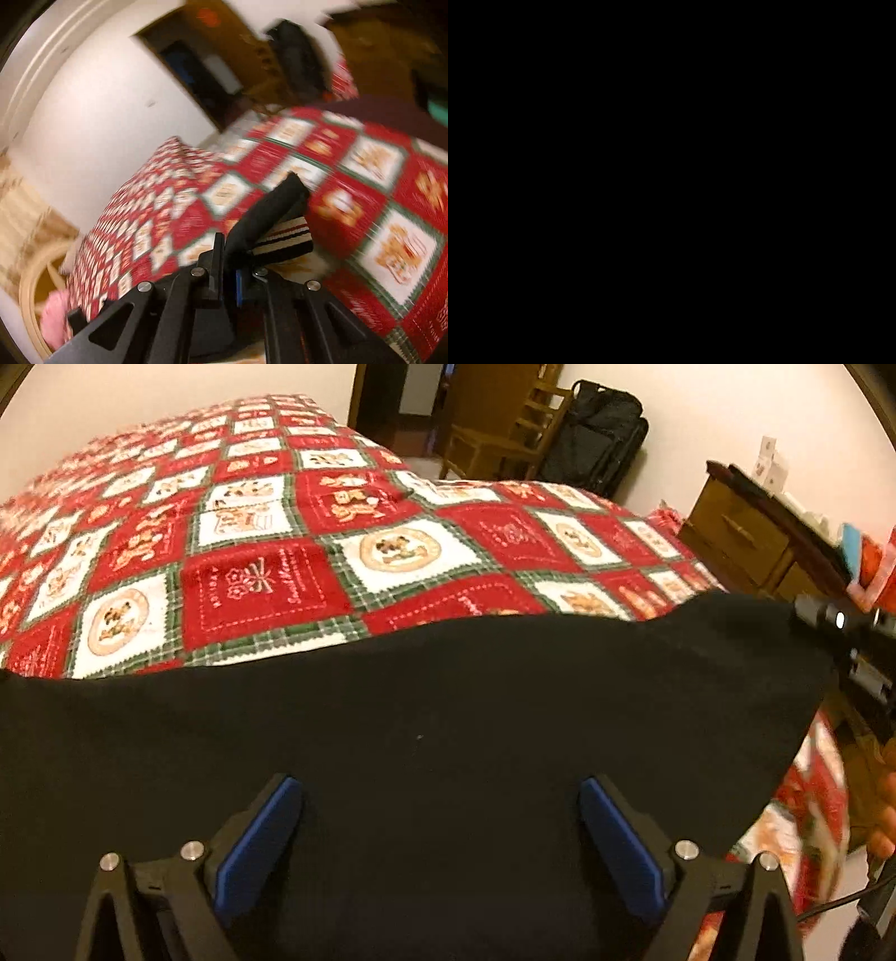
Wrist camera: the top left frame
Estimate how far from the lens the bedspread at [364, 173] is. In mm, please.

I'd say 177 millimeters.

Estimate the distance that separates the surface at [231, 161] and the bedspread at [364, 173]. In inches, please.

Close to 11.6 inches.

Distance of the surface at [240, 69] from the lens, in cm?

That's 201.5 centimeters.

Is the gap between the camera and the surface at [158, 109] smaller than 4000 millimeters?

Yes

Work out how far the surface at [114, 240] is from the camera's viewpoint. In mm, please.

641 millimeters, roughly.

